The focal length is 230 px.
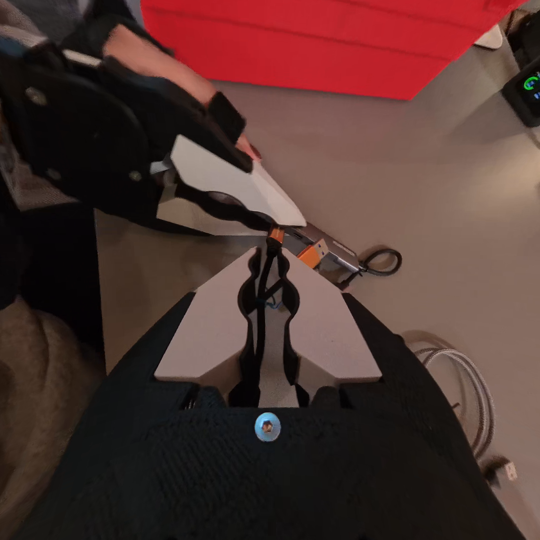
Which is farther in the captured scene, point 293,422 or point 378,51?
point 378,51

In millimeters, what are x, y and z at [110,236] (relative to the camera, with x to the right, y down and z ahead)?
(-119, -25, 169)

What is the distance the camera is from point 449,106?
11.56 inches

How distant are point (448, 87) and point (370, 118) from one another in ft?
0.489

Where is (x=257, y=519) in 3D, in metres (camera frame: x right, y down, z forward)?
(-0.002, 0.042, 0.038)

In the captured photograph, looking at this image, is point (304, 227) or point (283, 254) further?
point (304, 227)

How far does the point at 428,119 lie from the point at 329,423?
36.6 centimetres

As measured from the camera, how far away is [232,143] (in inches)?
5.14

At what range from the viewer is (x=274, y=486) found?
0.137ft

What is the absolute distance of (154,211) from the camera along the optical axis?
0.148 meters

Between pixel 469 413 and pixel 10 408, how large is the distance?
1.291 feet

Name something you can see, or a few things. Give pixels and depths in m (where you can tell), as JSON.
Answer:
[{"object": "black cable", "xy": [261, 315]}, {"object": "grey hub", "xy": [340, 251], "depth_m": 0.186}]

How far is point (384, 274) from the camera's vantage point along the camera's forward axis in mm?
213

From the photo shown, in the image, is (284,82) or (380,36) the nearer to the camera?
(380,36)

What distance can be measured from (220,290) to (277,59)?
0.223 m

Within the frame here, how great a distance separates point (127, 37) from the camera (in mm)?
113

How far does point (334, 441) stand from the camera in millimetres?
48

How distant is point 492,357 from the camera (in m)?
0.231
